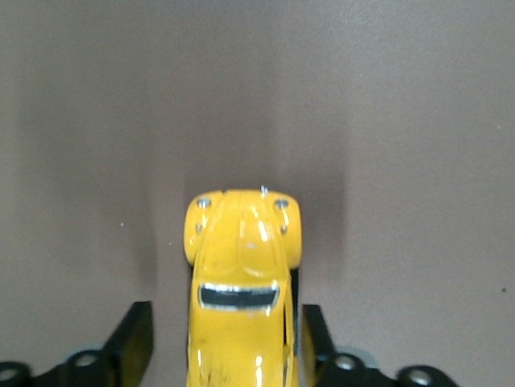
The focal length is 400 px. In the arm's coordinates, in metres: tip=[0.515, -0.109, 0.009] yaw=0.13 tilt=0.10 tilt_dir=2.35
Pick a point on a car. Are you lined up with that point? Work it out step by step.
Car: at (242, 310)
Going straight down, the gripper lands at: (229, 323)
Gap right in the image ~ 0.008 m
Gap up in the image ~ 0.017 m
Image right, in the arm's axes = (cos(yaw), sin(yaw)) = (cos(0.13), sin(0.13)) = (0.992, 0.130)
Image up, in the arm's axes = (-sin(yaw), cos(yaw)) = (-0.130, 0.992)
Move = gap right * image right + gap up * image up = 0.008 * (0.992, 0.130) + 0.017 * (-0.130, 0.992) = (0.006, 0.018) m
Target = tip + move = (0.515, -0.109) + (0.006, 0.018) = (0.521, -0.091) m
Length of the move = sqrt(0.006**2 + 0.018**2) = 0.019 m
Lined up (within 0.02 m)? 0.019 < 0.02, so yes
